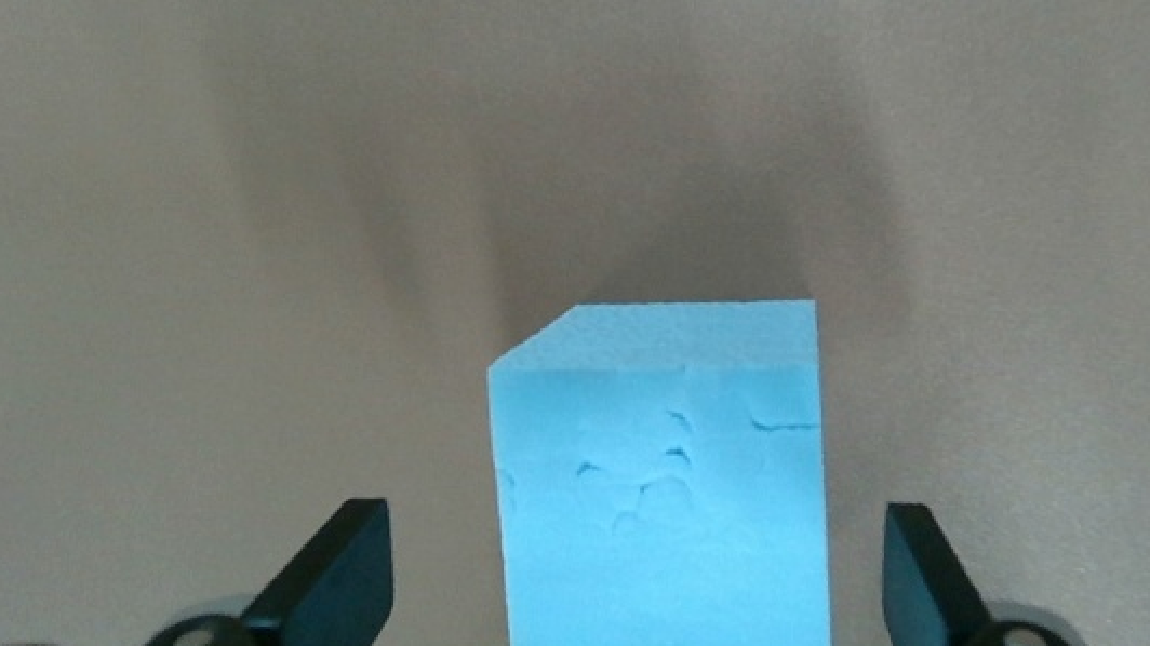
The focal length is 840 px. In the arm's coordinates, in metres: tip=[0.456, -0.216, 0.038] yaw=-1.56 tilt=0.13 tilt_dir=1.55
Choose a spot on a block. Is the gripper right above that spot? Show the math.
Block: pixel (666, 508)
Going straight down, the gripper lands at: (637, 550)
Error right in the image ≈ 0.008 m
Error up in the image ≈ 0.015 m
Image right, in the arm's axes = (cos(yaw), sin(yaw)) = (cos(-1.56), sin(-1.56)) = (0.011, -1.000)
Image up, in the arm's axes = (-sin(yaw), cos(yaw)) = (1.000, 0.011)
Move = error right × image right + error up × image up = 0.008 × (0.011, -1.000) + 0.015 × (1.000, 0.011) = (0.015, -0.008) m
Target = tip + move = (0.456, -0.216) + (0.015, -0.008) = (0.471, -0.224) m
Length of the move = √(0.015² + (-0.008)²) = 0.017 m
Lined up (within 0.02 m)? 0.017 < 0.02, so yes
